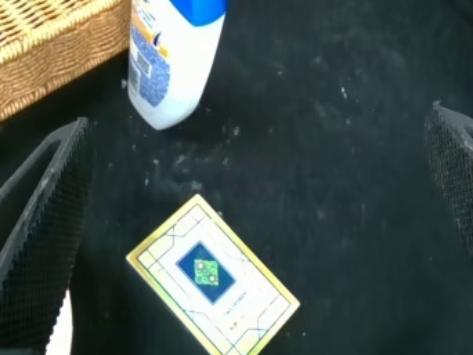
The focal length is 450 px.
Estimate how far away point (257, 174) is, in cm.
32.8
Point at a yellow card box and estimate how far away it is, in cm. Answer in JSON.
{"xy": [228, 300], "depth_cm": 27.5}
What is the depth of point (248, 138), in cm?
33.8
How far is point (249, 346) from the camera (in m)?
0.267
